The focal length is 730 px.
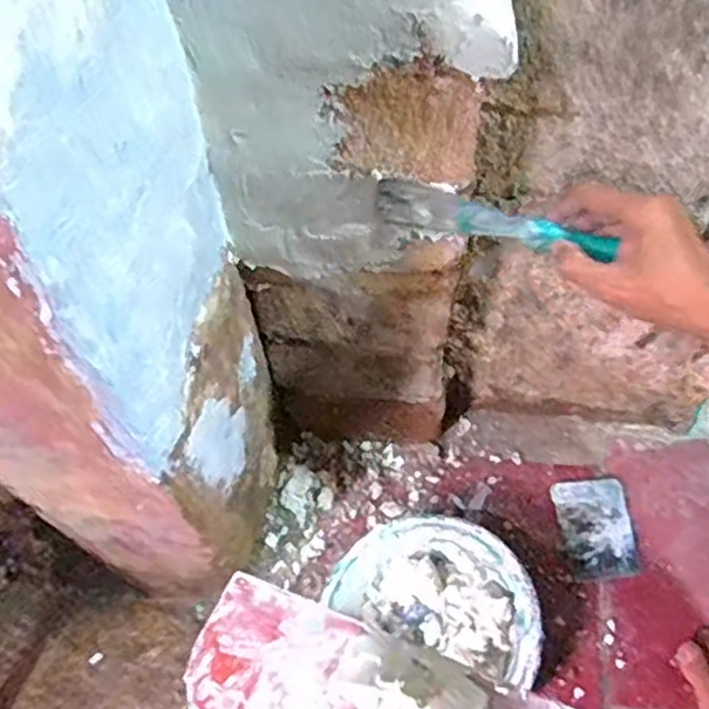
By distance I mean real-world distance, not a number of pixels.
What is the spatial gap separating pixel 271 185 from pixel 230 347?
0.155 m

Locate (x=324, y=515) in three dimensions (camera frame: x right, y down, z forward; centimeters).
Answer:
(-2.9, 16.8, 78.7)

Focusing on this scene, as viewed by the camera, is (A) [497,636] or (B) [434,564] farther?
(B) [434,564]

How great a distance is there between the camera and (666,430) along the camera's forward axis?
2.659ft

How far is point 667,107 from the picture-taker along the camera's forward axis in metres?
0.455

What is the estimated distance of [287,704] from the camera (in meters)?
0.396

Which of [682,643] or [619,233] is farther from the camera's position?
[682,643]

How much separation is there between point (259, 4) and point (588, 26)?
19.2 cm

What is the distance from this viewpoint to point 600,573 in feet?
2.406

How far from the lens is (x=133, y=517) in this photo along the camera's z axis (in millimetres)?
580

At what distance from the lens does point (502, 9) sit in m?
0.390

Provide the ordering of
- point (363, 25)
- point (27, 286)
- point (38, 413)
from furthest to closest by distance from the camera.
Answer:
point (38, 413) → point (363, 25) → point (27, 286)

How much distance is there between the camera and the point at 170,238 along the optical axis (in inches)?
16.99

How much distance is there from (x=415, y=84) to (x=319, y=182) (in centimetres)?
10.4

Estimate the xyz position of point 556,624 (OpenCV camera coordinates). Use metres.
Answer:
(0.199, 0.265, 0.710)

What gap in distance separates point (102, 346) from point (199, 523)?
243 mm

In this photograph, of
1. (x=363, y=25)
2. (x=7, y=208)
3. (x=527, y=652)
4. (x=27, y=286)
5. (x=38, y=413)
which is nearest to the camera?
(x=7, y=208)

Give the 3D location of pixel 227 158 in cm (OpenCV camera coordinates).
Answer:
(-8.0, -12.7, 48.3)

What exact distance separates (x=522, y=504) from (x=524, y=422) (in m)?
0.101

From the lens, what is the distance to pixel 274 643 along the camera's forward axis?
0.412 m

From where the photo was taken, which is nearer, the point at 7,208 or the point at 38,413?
the point at 7,208

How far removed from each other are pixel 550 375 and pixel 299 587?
0.333m

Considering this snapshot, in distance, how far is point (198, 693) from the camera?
15.70 inches
